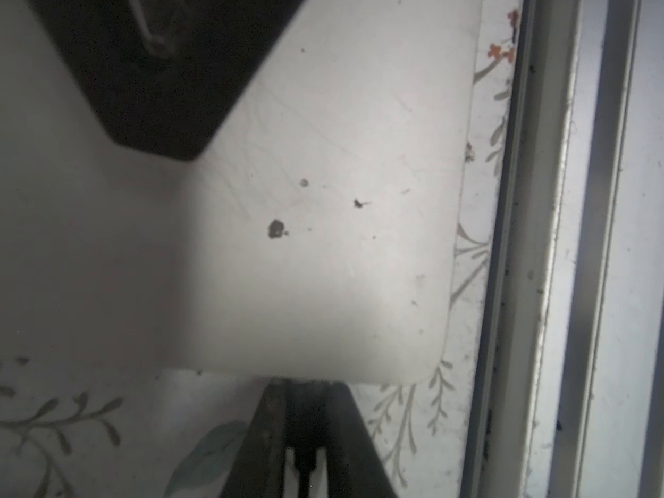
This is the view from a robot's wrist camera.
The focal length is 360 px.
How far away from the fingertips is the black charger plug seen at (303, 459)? 30 millimeters, roughly.
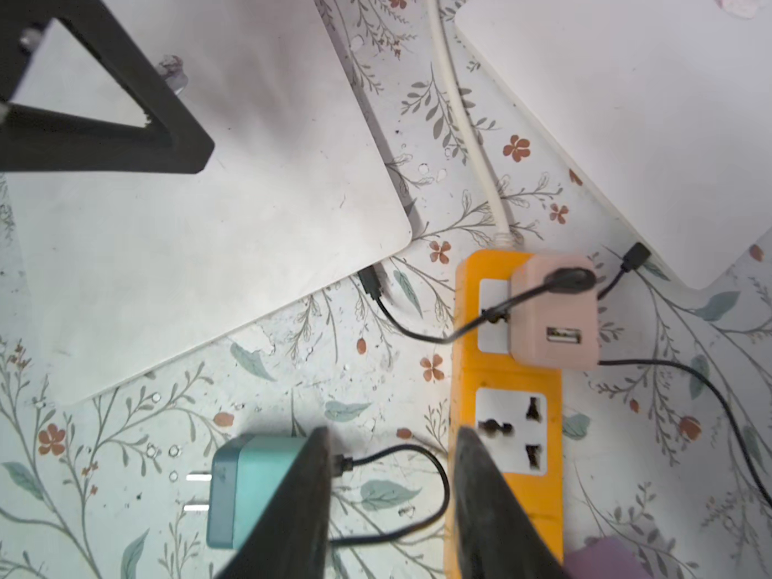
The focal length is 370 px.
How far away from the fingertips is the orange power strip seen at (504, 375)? 101 millimeters, roughly.
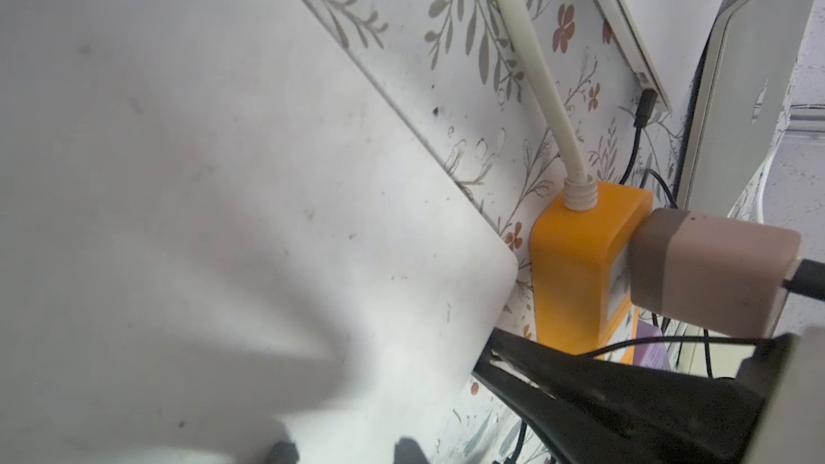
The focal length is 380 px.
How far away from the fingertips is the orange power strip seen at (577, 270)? 118 millimeters, roughly.
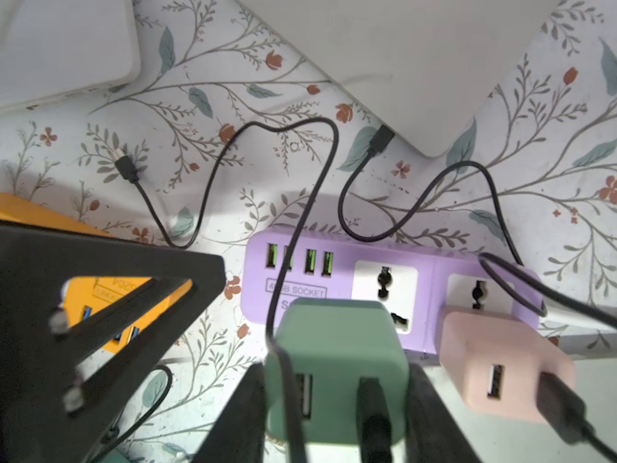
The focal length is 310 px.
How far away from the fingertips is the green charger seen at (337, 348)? 17 millimeters, roughly.
